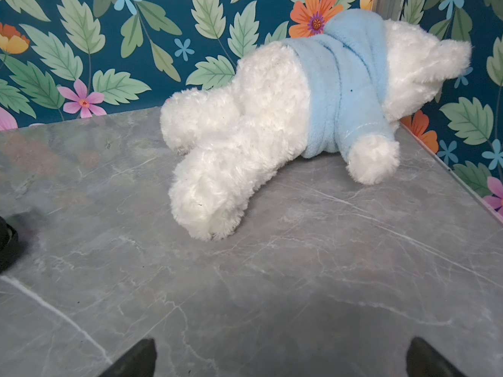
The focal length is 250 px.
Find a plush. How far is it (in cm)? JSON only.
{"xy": [318, 94], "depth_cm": 21.4}
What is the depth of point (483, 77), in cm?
27.2
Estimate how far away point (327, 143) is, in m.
0.243
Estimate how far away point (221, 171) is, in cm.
20.1
